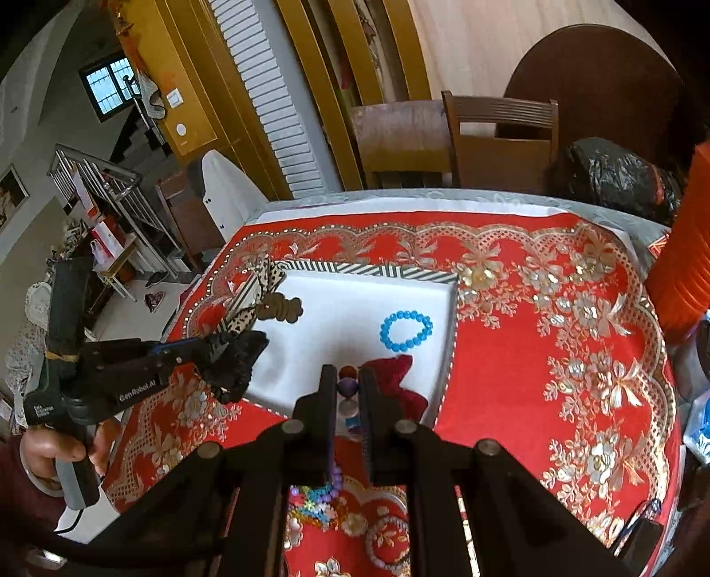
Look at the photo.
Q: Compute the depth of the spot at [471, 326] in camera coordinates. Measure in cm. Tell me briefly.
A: It's roughly 31.9 cm from the lens.
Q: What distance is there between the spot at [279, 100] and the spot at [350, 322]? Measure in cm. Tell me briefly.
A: Straight line: 98.9 cm.
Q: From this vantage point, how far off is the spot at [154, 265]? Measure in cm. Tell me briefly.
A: Estimated at 226.4 cm.
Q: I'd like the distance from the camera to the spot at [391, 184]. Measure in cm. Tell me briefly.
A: 100.3 cm from the camera.
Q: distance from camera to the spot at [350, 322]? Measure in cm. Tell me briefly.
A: Close to 37.1 cm.
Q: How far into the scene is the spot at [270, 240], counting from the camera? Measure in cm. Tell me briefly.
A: About 57.1 cm from the camera.
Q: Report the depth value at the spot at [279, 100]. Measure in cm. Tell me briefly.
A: Somewhere near 83.9 cm.
